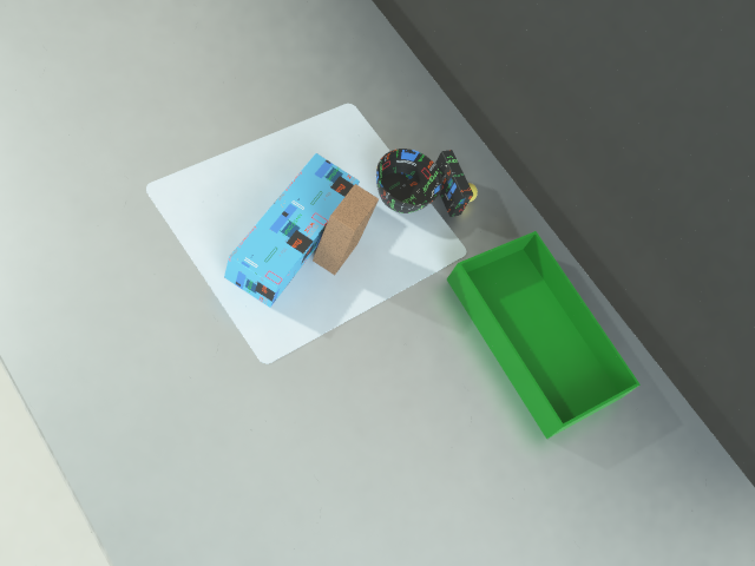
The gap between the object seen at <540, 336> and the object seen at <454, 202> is 8 cm.
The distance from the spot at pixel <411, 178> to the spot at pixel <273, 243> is 27 cm.
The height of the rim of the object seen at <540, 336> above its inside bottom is 4 cm.
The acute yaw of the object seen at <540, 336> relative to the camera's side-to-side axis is 60°.
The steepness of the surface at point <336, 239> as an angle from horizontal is 90°.
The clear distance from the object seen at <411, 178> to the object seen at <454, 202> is 1 cm.
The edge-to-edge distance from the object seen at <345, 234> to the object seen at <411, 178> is 7 cm.
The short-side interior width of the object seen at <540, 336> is 13 cm.
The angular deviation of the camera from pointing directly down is 32°.
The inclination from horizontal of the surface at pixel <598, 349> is 89°.
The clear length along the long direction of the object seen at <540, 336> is 25 cm.
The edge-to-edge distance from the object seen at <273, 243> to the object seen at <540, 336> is 17 cm.
